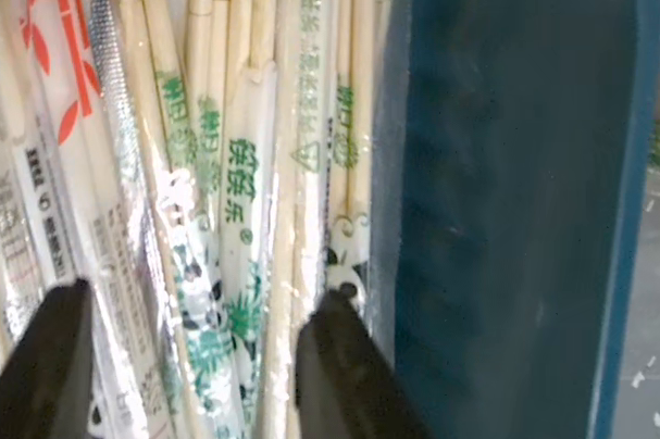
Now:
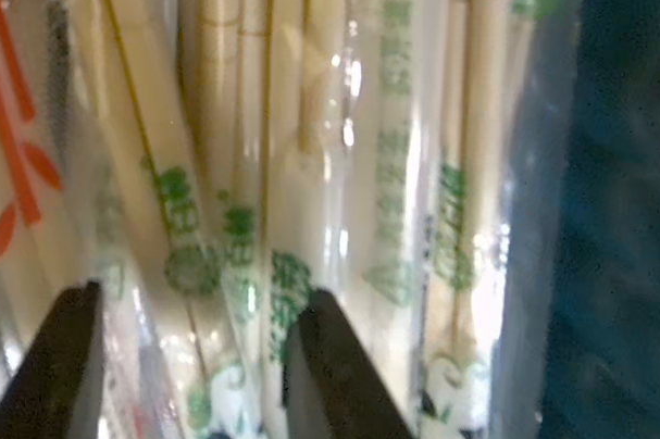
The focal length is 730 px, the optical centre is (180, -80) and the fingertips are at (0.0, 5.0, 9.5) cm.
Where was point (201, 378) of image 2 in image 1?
[182, 223]
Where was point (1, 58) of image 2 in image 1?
[74, 6]
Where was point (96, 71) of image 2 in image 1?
[127, 17]
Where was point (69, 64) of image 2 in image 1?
[111, 12]
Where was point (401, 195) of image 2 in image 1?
[313, 100]
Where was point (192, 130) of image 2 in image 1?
[183, 58]
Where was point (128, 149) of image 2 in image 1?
[145, 67]
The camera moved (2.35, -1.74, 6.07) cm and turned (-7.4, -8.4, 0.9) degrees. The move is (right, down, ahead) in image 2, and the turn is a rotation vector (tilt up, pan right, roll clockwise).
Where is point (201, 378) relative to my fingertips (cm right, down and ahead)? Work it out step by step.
Same point in image 1: (182, 223)
Lens distortion: small
Corrected for the turn = (182, 223) rotated by (7.4, 8.4, -0.9) degrees = (291, 119)
Disparity in y = 119 - 378 = -259 px
Pixels from centre = 119 - (-80) = 199 px
Depth = (focal length · move down - pixels from centre · move ahead) / disparity = (730 · (-1.74) - 199 · 6.07) / (-259) = (-1270.2 - 1207.93) / (-259) = -2478.13 / (-259) = 9.6 cm
Right of the camera ≈ 0.3 cm
Down from the camera ≈ 5.6 cm
From the fingertips = (right, down, depth) - fingertips = (0.3, 5.6, 9.6) - (0.0, 5.0, 9.5) = (0.3, 0.6, 0.1) cm
Would closing now pinch that exact spot? yes
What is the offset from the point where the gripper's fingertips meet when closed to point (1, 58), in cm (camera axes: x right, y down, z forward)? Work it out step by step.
Same point in image 1: (74, 6)
Lens distortion: small
Corrected for the turn = (74, 6) rotated by (7.4, 8.4, -0.9) degrees = (183, -88)
Disparity in x = 183 - 1 = 182 px
Pixels from centre = 183 - 180 = 3 px
Depth = (focal length · move right - pixels from centre · move ahead) / disparity = (730 · 2.35 - 3 · 6.07) / 182 = (1715.5 - 18.21) / 182 = 1697.29 / 182 = 9.3 cm
Right of the camera ≈ -2.3 cm
Down from the camera ≈ 1.6 cm
From the fingertips = (right, down, depth) - fingertips = (-2.3, 1.6, 9.3) - (0.0, 5.0, 9.5) = (-2.3, -3.4, -0.2) cm
Would closing now pinch that exact spot? no
